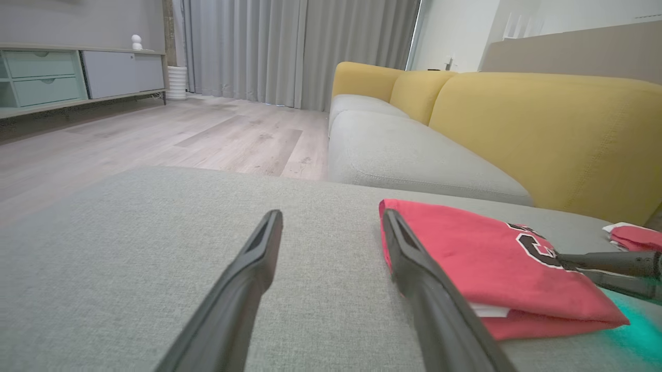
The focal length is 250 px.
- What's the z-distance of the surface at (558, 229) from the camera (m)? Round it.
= 0.41
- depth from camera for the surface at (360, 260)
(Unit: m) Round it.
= 0.27
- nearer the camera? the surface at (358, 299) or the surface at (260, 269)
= surface at (260, 269)
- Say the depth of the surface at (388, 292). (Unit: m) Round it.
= 0.23
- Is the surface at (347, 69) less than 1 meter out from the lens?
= nope
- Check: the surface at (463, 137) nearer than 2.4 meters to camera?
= yep
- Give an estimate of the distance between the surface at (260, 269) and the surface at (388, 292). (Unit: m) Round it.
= 0.19
